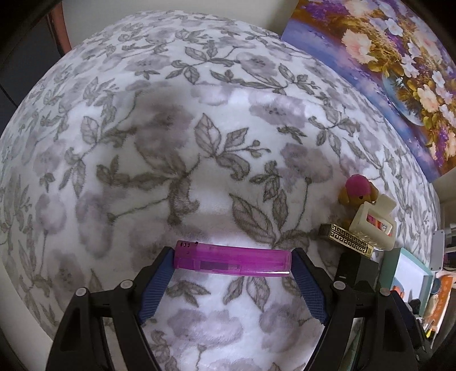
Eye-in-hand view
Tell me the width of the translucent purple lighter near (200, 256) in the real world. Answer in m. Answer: ~0.019 meters
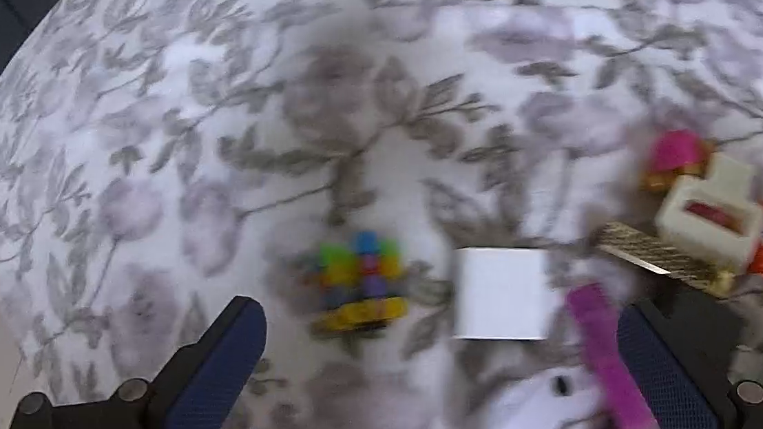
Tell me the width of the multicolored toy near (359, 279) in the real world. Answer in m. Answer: ~0.038 meters
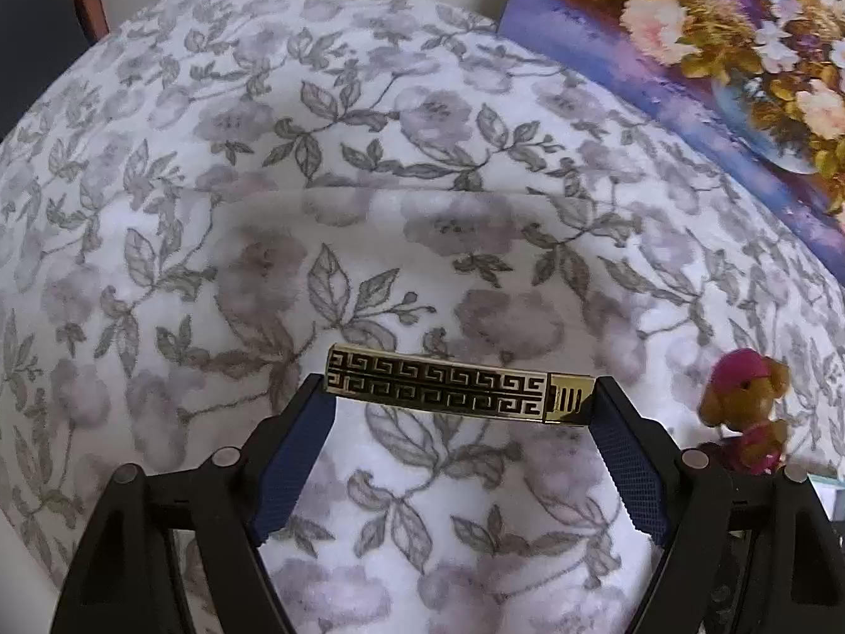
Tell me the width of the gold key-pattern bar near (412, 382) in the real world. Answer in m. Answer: ~0.014 meters
